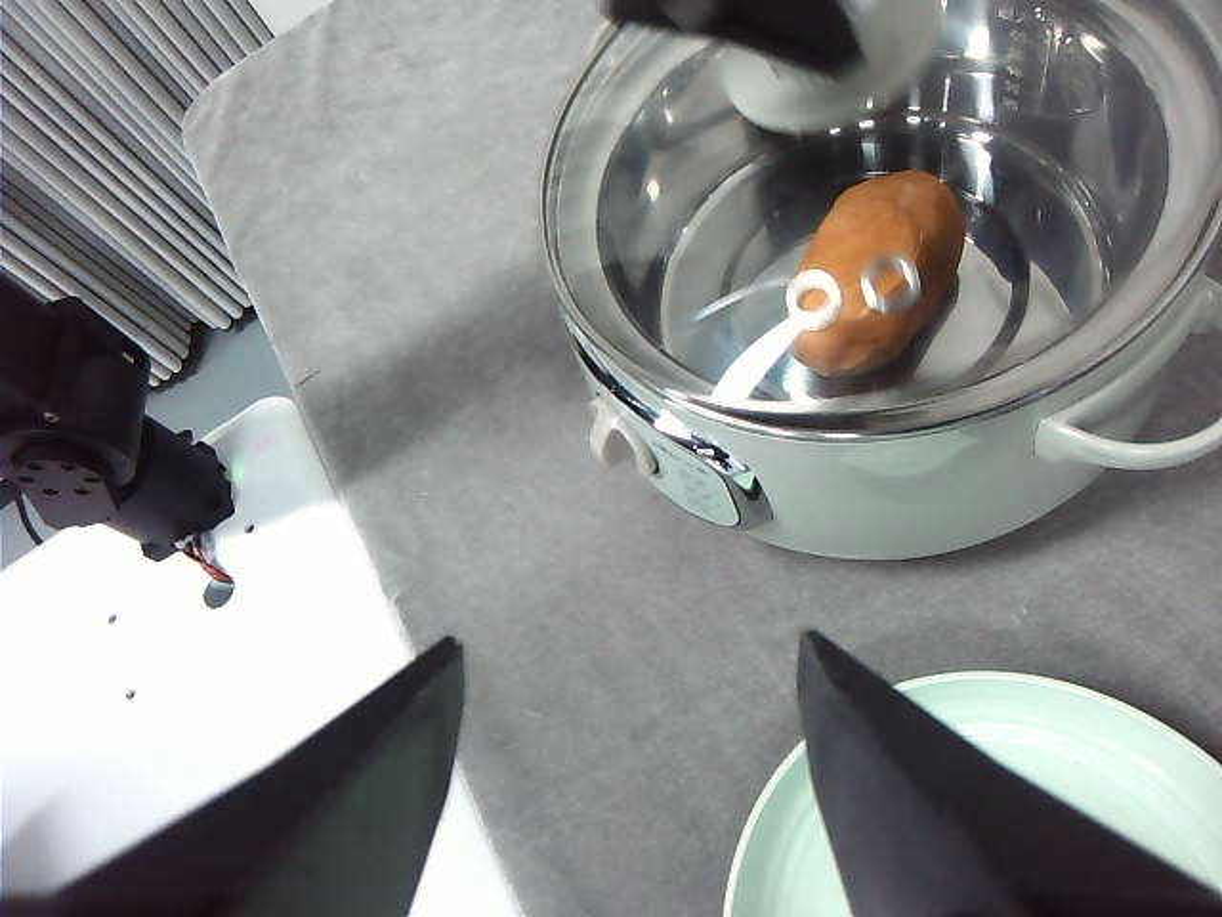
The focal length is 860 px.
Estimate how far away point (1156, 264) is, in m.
0.271
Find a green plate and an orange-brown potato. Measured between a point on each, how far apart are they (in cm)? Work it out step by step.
Green plate: at (1079, 744), depth ≈ 32.6 cm
Orange-brown potato: at (905, 214), depth ≈ 33.8 cm
Gap in the image plane ≈ 21.1 cm
Depth gap = 33.8 - 32.6 = 1.2 cm
Total distance = √(gap in the image plane² + depth gap²) = √(21.1² + 1.2²) = 21.1 cm
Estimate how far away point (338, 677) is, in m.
0.438
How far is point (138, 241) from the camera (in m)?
1.458
